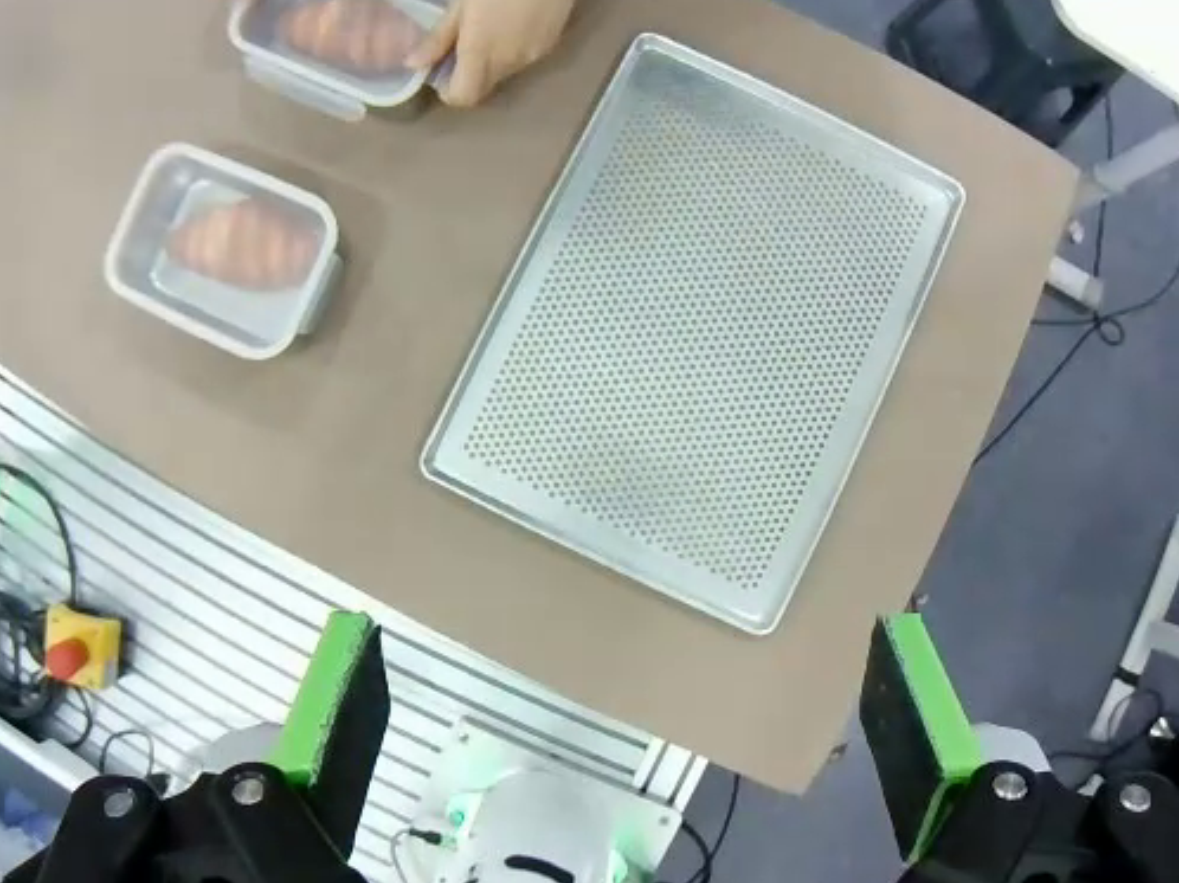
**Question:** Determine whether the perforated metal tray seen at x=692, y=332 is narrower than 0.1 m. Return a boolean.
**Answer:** False

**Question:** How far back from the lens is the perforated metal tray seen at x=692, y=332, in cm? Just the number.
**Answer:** 66.9

